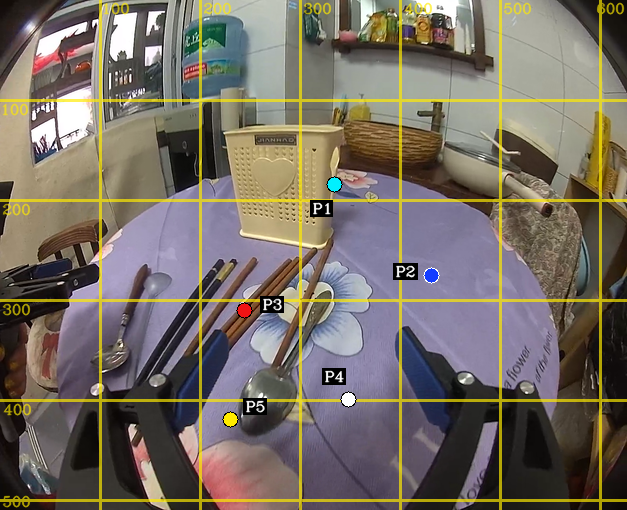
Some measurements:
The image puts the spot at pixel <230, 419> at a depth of 140 mm.
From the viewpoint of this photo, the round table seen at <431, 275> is 263 mm away.
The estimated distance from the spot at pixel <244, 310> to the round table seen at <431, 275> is 214 mm.
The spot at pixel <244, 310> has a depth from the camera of 225 mm.
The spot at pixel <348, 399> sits 154 mm from the camera.
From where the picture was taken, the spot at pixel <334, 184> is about 288 mm away.
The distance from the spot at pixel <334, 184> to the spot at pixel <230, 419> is 272 mm.
